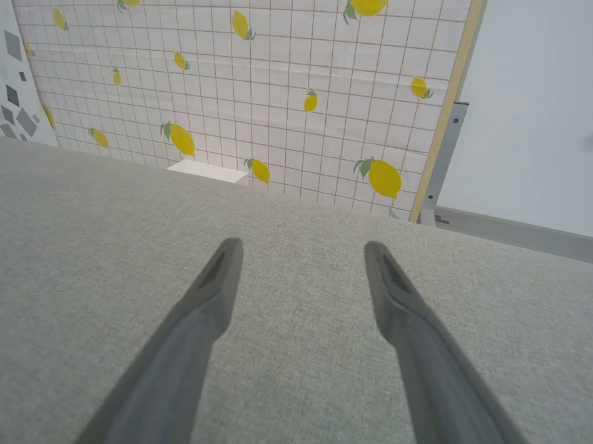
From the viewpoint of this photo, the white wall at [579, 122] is 28.7 inches away.
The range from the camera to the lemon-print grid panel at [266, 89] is 29.8 inches.
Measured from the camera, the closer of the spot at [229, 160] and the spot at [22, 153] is the spot at [22, 153].
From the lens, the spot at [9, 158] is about 12.8 inches away.
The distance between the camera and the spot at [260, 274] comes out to 7.3 inches.
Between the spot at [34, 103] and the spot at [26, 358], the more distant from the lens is the spot at [34, 103].
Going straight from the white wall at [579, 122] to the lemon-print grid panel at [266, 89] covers 30.1 inches.
